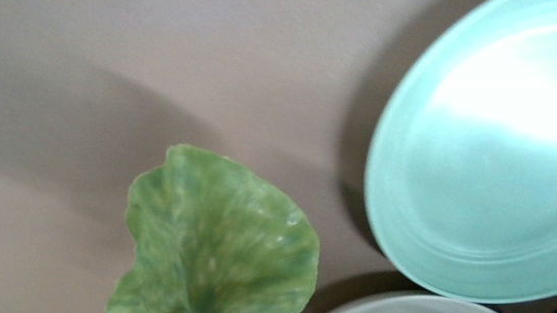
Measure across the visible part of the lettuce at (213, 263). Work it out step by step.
True span ≈ 7.2 cm
Edge pixels: (135, 249), (315, 283)
Apparent span = sqrt((315 - 135)^2 + (283 - 249)^2) = 183 px
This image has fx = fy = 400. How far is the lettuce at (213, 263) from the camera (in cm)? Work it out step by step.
Distance = focal length * true span / apparent span = 400 * 7.2 / 183 = 15.7 cm
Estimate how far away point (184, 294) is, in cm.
15.1
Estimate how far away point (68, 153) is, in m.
0.26
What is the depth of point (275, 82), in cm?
23.3
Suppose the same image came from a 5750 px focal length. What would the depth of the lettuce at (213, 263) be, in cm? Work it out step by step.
Distance = focal length * true span / apparent span = 5750 * 7.2 / 183 = 226.2 cm
